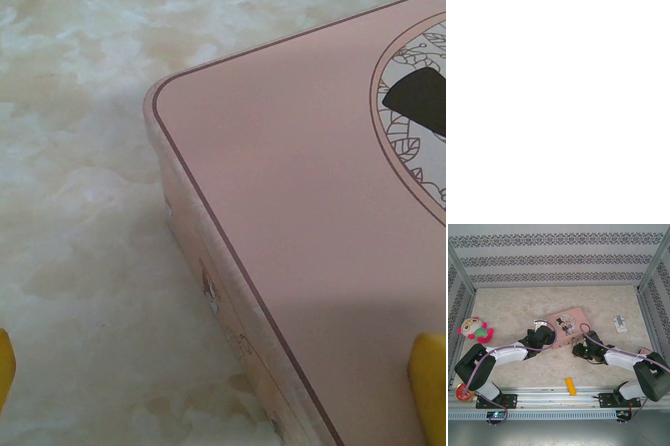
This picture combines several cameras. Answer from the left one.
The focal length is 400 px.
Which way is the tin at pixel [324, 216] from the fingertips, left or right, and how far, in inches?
Right by 1.3 inches
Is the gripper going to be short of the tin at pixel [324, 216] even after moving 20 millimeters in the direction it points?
Yes
